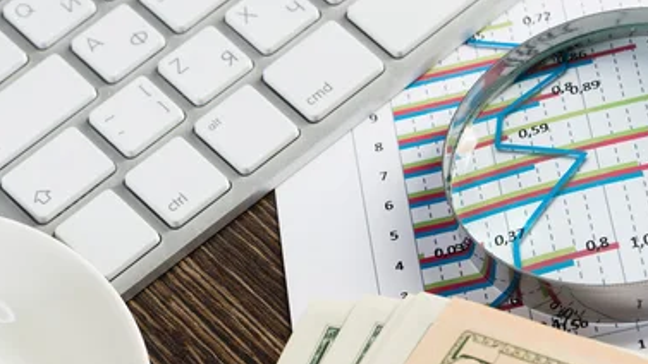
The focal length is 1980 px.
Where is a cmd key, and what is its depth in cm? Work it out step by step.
Position in the image: (322, 71)
Edges: (275, 91), (368, 52)
Size in pixels = √((368 − 275)² + (91 − 52)²) = 101 px
Physical size ≈ 2.2 cm
Distance = focal length × physical size ÷ size in pixels = 1980 × 2.2 ÷ 101 = 43.1 cm
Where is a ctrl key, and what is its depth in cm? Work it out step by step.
Position in the image: (177, 182)
Edges: (126, 177), (229, 186)
Size in pixels = √((229 − 126)² + (186 − 177)²) = 103 px
Physical size ≈ 2.2 cm
Distance = focal length × physical size ÷ size in pixels = 1980 × 2.2 ÷ 103 = 42.3 cm
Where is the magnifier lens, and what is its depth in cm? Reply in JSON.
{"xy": [628, 155], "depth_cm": 40.5}
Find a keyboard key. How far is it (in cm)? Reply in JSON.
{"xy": [21, 114], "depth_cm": 43.5}
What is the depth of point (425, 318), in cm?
39.1
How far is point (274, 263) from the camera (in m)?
0.421
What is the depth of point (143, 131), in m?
0.429
